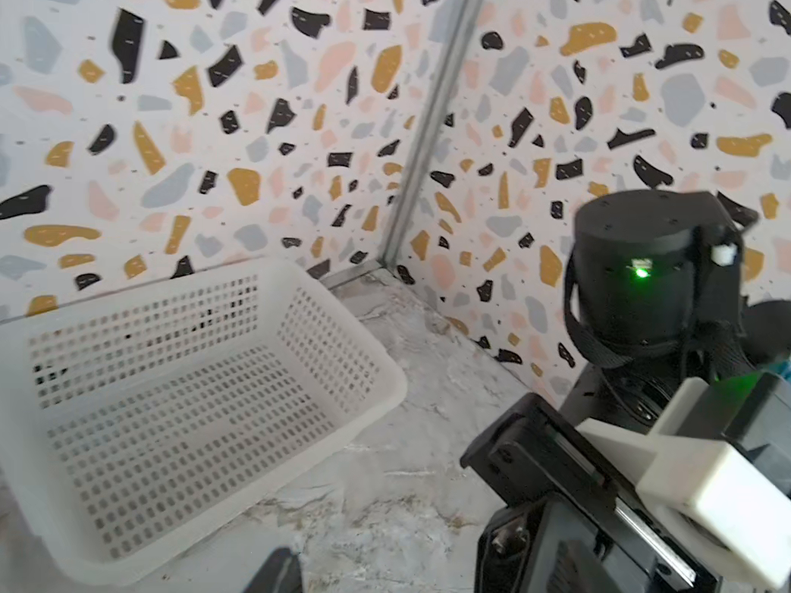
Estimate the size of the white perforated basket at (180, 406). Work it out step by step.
Actual size ≈ 35.8 cm
Opposite edges: (10, 488), (324, 288)
Size in the image = sqrt((324 - 10)^2 + (488 - 288)^2) = 372 px
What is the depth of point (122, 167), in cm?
51.1
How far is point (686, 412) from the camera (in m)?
0.17
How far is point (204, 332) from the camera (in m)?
0.64
